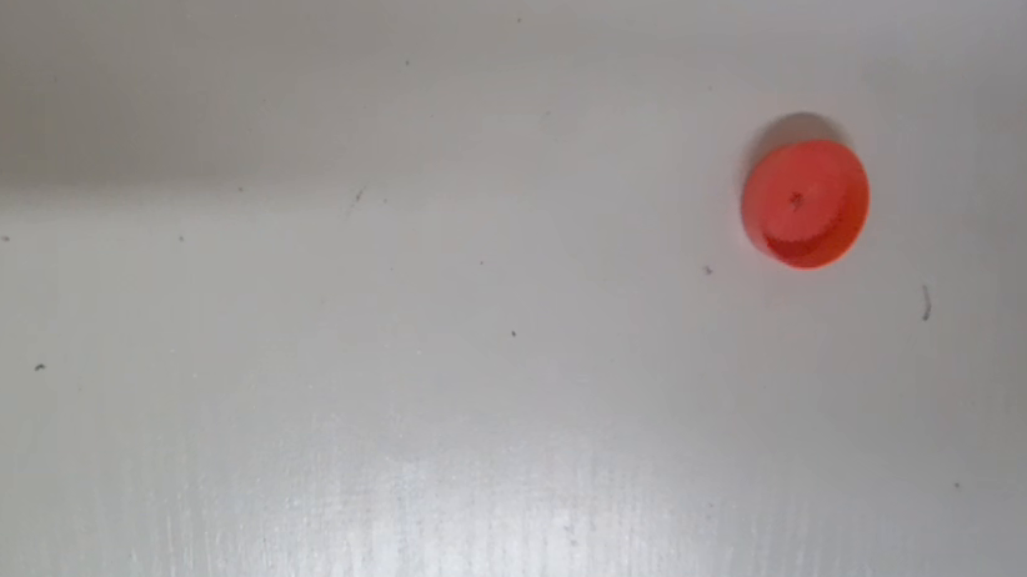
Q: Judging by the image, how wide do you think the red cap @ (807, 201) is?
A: 29 mm.
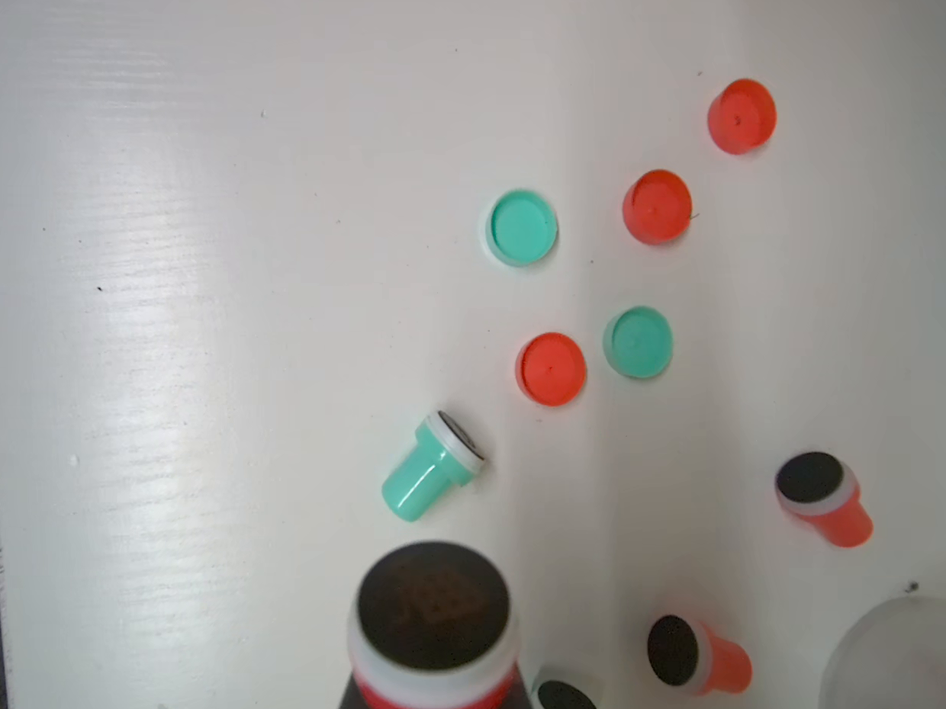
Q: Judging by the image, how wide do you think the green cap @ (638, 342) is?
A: 29 mm.
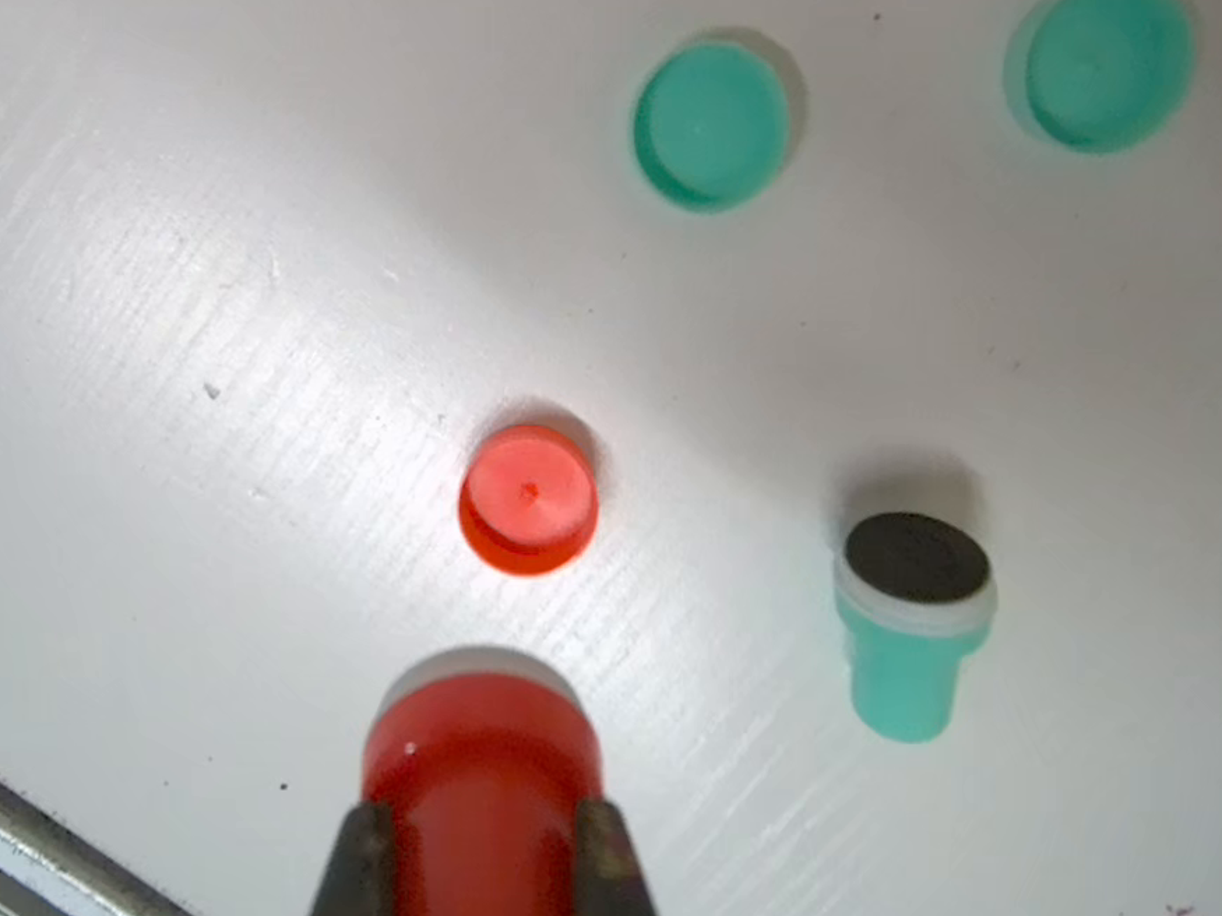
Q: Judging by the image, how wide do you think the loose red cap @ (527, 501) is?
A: 27 mm.
